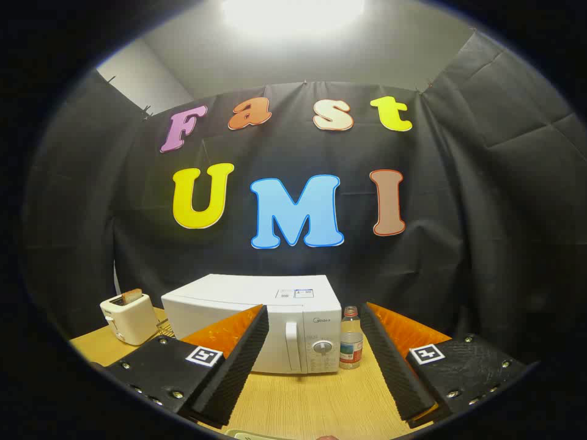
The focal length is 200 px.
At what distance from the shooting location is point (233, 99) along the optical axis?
2.793 ft

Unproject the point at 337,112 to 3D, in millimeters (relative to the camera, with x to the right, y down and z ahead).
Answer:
(182, -566, 777)

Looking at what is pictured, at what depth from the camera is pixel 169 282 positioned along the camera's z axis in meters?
0.731

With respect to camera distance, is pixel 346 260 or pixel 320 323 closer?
pixel 320 323

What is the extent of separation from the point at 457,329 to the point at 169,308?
1.064 m

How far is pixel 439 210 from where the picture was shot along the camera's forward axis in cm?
65.5

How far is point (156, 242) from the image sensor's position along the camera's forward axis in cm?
75.6

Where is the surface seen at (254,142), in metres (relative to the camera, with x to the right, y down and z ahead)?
(-0.177, -0.384, 0.795)

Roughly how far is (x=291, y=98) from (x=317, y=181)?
0.538 metres

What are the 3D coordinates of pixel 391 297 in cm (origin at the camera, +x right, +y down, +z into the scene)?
(37.5, 34.6, 65.7)

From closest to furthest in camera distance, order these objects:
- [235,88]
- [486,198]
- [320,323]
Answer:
1. [320,323]
2. [486,198]
3. [235,88]

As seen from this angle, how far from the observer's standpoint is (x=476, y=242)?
0.533 m

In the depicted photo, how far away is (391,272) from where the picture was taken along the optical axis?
0.671 metres

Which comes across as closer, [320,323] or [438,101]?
[320,323]

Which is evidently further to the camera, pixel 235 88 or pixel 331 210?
pixel 235 88

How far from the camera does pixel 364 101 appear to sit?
777mm

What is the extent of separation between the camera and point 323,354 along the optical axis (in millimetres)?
309

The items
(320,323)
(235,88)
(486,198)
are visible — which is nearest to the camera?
(320,323)

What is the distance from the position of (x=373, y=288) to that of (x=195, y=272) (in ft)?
2.331

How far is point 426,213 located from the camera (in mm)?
669

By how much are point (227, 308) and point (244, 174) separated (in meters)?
0.607

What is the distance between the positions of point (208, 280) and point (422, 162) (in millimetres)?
942

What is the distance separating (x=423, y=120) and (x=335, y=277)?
947mm
